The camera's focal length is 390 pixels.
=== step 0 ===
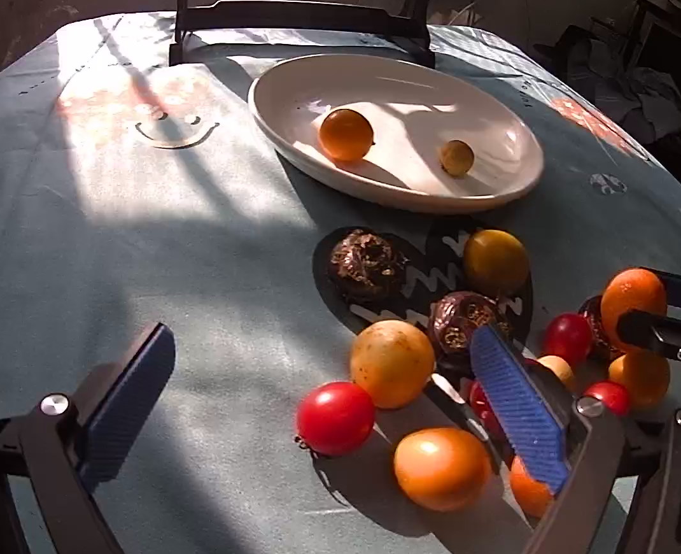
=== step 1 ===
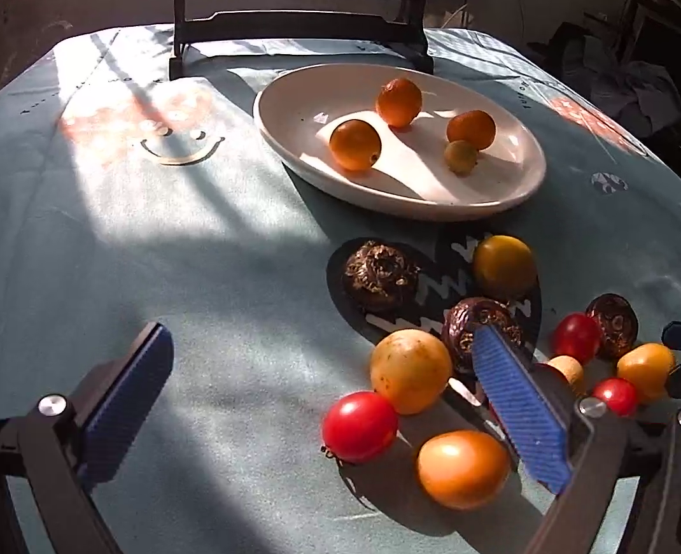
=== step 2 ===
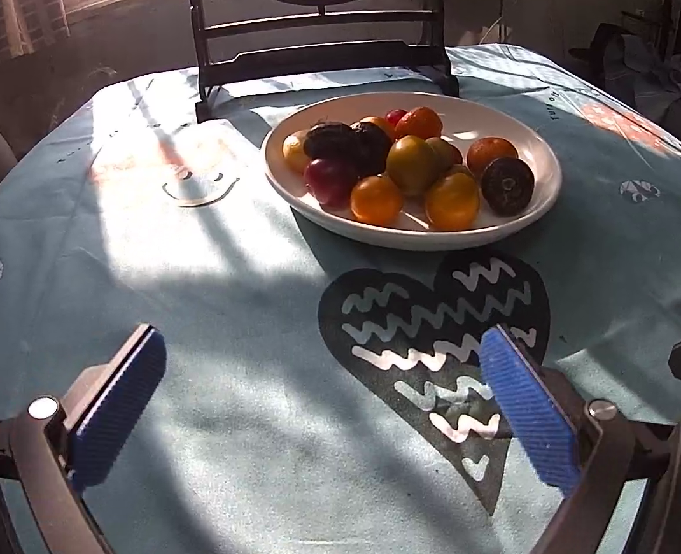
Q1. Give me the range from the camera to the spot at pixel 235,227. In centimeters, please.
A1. about 29.0 cm

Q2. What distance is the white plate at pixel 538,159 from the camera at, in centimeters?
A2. about 31.1 cm

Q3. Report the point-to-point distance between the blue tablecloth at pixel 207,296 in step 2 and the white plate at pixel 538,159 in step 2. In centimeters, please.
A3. about 29.7 cm

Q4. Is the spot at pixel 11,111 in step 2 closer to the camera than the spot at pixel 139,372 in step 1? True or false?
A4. false

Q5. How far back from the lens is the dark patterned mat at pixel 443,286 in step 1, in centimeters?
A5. about 23.3 cm

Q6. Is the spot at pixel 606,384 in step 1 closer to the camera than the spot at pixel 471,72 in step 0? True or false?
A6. true

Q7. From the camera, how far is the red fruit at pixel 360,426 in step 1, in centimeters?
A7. about 15.0 cm

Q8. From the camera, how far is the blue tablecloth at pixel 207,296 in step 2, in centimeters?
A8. about 24.0 cm

